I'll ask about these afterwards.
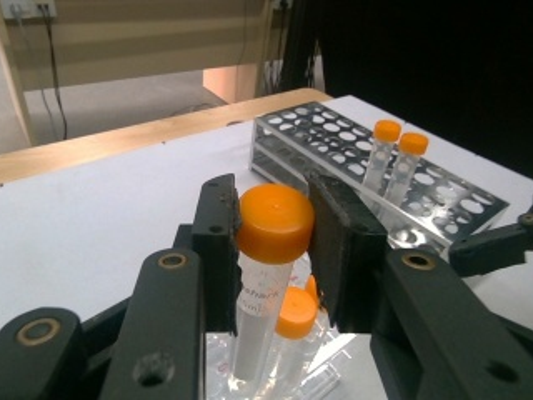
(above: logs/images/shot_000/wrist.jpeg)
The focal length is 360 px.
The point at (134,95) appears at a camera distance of 2.23 m.
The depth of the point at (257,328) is 0.12 m.
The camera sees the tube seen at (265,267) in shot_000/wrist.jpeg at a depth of 0.10 m.
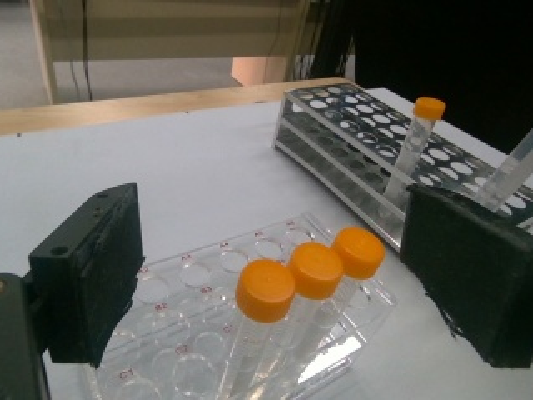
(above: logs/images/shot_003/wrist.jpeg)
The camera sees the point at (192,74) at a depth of 2.38 m.
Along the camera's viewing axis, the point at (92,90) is 1.94 m out.
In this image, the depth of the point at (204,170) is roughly 0.38 m.
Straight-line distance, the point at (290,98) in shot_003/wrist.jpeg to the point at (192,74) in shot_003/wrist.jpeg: 2.18 m.
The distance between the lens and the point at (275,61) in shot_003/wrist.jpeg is 1.90 m.
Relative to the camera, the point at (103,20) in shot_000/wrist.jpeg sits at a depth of 1.39 m.
